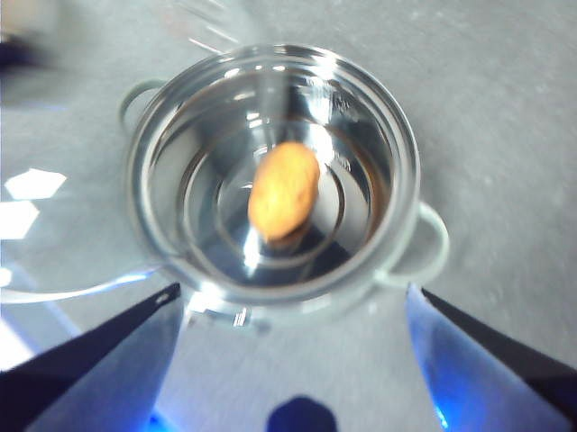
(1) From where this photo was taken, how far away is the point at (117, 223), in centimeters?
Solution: 46.3 cm
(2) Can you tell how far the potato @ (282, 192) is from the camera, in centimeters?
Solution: 34.4 cm
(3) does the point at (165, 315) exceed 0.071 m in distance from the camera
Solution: yep
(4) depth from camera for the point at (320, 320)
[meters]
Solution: 0.417 m
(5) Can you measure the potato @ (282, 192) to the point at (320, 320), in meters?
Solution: 0.152 m
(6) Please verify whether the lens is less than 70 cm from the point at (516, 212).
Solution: yep
